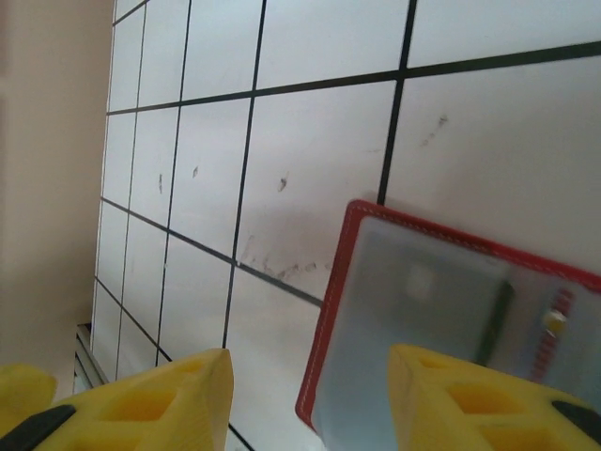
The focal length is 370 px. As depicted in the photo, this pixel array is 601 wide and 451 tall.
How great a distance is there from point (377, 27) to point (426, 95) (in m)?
0.040

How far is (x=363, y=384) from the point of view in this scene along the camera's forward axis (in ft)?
0.493

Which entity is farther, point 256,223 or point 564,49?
point 256,223

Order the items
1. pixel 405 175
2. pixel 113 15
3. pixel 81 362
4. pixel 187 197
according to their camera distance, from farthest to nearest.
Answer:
pixel 81 362 > pixel 113 15 > pixel 187 197 > pixel 405 175

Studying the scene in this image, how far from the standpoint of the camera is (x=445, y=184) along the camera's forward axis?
128 mm

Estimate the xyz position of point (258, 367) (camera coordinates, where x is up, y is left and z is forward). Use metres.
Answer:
(-0.077, 0.023, 0.207)

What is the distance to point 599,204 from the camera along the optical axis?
96 millimetres

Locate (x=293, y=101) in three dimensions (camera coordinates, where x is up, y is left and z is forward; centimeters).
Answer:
(6.5, 0.3, 18.7)

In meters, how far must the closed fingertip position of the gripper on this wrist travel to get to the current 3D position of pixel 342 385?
0.076

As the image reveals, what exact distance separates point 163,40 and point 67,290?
0.368m

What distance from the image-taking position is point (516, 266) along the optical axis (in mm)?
110

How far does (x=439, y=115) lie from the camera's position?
5.10 inches

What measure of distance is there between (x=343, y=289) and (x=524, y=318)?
71 millimetres

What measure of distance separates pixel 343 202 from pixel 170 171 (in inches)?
7.30

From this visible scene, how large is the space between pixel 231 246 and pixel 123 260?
0.684ft

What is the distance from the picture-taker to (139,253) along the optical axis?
34.7 centimetres

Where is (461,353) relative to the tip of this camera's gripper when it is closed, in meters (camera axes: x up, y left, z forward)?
(-0.006, -0.050, 0.026)

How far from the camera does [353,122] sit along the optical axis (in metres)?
0.158

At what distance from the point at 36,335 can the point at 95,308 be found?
0.361ft

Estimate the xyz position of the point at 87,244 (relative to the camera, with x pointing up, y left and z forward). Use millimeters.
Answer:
(-21, 288, 500)

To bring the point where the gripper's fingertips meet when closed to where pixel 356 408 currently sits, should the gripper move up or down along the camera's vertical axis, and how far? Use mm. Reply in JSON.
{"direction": "down", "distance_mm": 40}

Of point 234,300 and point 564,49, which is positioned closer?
point 564,49

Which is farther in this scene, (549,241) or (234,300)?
(234,300)

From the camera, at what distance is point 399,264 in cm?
14.0

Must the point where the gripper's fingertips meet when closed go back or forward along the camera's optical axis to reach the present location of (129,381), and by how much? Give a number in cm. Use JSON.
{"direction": "back", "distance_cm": 2.0}

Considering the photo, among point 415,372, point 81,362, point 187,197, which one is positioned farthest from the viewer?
point 81,362

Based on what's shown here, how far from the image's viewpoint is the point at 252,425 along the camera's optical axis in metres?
0.211
